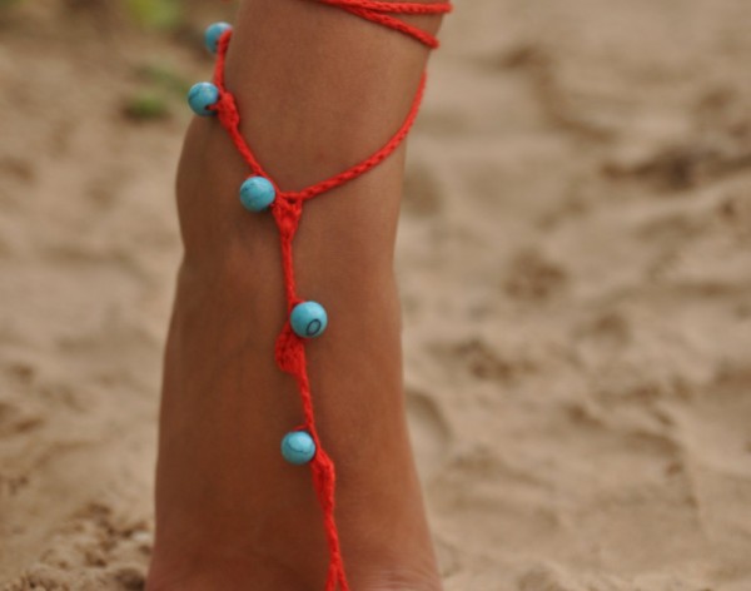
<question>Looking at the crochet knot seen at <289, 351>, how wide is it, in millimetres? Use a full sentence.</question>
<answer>The real-world width of the crochet knot seen at <289, 351> is close to 7 millimetres.</answer>
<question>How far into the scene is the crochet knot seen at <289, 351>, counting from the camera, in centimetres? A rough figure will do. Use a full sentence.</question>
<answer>In this image, the depth of the crochet knot seen at <289, 351> is roughly 41 centimetres.</answer>
